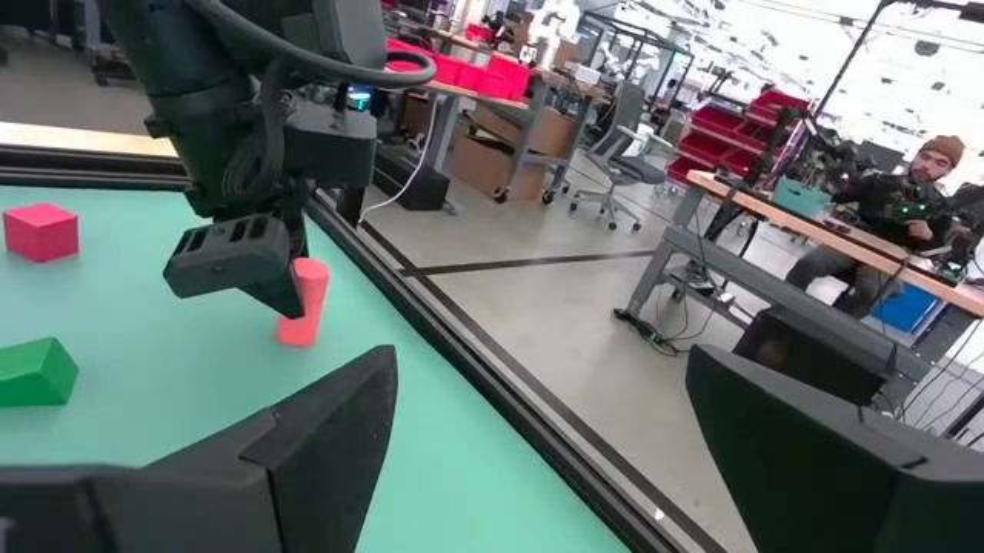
After trading the spots of the small green block at column 39, row 370 and the pink block at column 295, row 329, which way would the small green block at column 39, row 370 have moved in the picture, left or right? right
Someone told to hand over the right one of the red block at column 39, row 225 and the pink block at column 295, row 329, as seen in this photo, gives the red block at column 39, row 225. Was that wrong? yes
